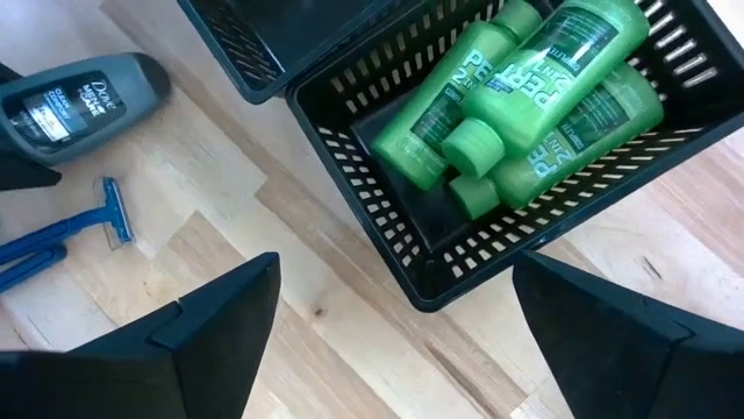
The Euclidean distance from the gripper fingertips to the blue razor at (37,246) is 0.243m.
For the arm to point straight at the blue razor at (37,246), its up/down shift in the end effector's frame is 0.045m down.
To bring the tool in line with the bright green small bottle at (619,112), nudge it right.
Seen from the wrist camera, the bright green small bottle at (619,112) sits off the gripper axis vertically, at 0.038m up.
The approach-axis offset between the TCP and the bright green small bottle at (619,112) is 0.073m.
